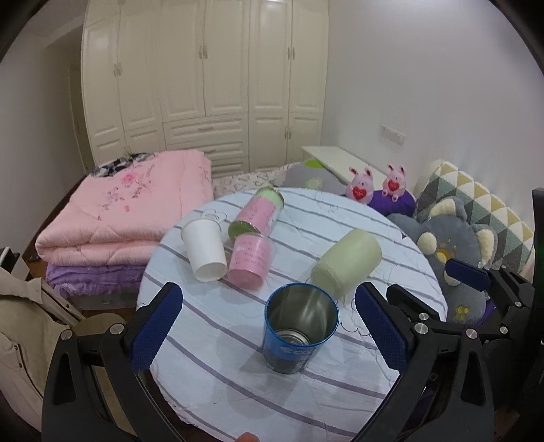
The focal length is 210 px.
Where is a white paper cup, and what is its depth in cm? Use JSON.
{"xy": [201, 235], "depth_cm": 31.5}
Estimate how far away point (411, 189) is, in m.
0.95
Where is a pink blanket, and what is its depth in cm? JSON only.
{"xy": [114, 220], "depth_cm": 68.3}
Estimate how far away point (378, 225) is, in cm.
44.1
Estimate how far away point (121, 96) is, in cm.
124.9
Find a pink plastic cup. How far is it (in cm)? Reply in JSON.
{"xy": [254, 252], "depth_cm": 30.1}
